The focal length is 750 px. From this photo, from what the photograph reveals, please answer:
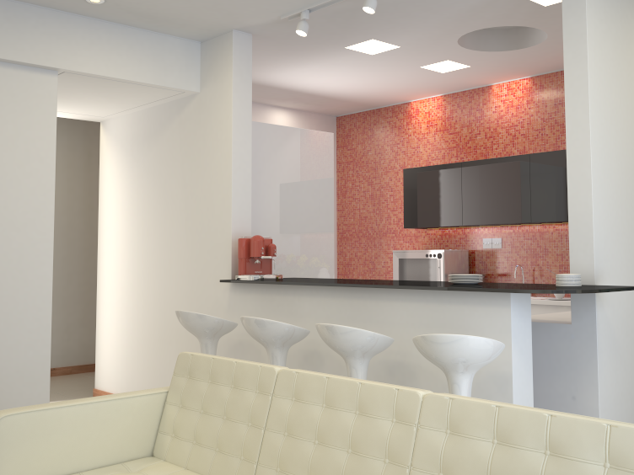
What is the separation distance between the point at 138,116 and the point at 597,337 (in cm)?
463

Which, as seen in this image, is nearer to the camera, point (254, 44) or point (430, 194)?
point (254, 44)

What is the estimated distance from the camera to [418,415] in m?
2.52

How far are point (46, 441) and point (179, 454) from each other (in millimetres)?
567

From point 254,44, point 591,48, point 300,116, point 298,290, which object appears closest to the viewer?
point 591,48

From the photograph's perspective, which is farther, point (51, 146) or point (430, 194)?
point (430, 194)

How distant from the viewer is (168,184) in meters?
6.59

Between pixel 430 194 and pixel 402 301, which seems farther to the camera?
pixel 430 194

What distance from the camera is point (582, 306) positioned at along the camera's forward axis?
14.1 feet

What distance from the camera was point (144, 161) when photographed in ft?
22.7

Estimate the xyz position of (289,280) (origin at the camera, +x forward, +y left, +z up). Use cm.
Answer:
(559, 20, -31)

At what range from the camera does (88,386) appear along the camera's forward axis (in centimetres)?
828

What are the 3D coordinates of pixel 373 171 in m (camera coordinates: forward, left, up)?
(9.04, -0.69, 0.81)

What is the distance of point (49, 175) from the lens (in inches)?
216

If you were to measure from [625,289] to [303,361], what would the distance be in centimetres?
221

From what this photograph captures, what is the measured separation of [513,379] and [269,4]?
311 centimetres

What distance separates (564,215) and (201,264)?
3.27 m

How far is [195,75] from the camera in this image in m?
6.21

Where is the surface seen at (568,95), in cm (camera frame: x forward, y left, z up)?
(435, -150, 84)

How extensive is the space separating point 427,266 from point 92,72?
389cm

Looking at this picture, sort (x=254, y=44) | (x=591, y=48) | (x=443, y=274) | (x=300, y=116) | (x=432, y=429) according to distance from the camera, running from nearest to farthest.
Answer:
1. (x=432, y=429)
2. (x=591, y=48)
3. (x=254, y=44)
4. (x=443, y=274)
5. (x=300, y=116)

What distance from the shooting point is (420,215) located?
8.01 m

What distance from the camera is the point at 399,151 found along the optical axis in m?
8.73
